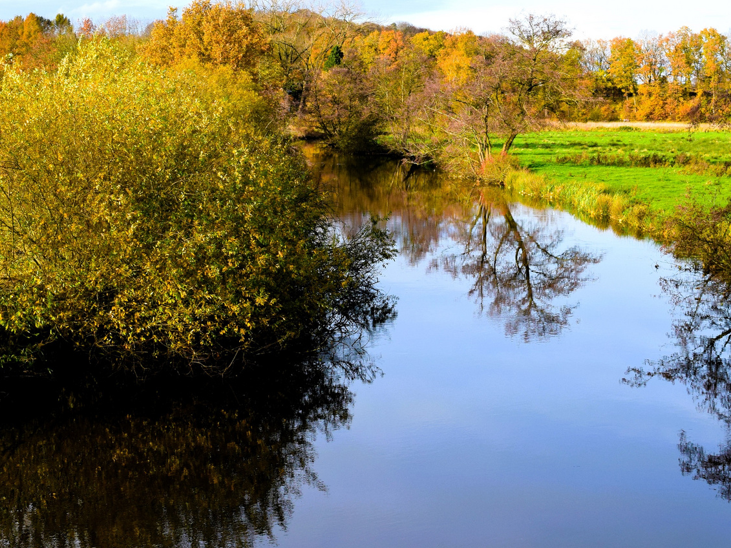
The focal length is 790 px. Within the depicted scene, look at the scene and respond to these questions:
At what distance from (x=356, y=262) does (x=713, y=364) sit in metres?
7.93

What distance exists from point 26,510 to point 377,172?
40.1m

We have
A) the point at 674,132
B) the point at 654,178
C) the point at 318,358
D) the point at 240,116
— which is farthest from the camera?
the point at 674,132

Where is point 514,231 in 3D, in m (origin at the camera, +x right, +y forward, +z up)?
(5.52, 29.06, 1.59)

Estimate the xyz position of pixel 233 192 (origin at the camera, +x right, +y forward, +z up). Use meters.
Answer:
(-2.21, 13.29, 1.38)

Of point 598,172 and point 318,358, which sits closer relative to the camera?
point 318,358

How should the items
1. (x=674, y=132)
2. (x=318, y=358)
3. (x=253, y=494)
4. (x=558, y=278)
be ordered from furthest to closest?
(x=674, y=132) > (x=558, y=278) > (x=318, y=358) > (x=253, y=494)

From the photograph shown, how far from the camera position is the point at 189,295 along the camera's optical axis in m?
12.8

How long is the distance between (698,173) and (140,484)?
33.5 m

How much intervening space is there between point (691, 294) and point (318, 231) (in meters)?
9.59

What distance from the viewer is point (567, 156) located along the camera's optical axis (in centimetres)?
4687

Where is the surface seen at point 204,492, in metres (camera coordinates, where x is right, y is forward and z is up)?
(-2.06, 10.20, -2.80)

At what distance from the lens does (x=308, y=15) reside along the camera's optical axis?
65576 millimetres

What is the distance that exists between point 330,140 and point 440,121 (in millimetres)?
19155

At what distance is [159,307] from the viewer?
12634 millimetres

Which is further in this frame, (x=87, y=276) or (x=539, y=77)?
(x=539, y=77)

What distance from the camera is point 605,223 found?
3006 centimetres

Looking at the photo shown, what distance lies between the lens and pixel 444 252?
26.2 meters

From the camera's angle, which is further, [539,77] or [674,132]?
[674,132]

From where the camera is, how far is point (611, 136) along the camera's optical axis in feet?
192

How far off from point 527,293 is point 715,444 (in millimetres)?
9815

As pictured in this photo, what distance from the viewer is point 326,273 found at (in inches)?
618

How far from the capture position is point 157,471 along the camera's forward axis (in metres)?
10.8
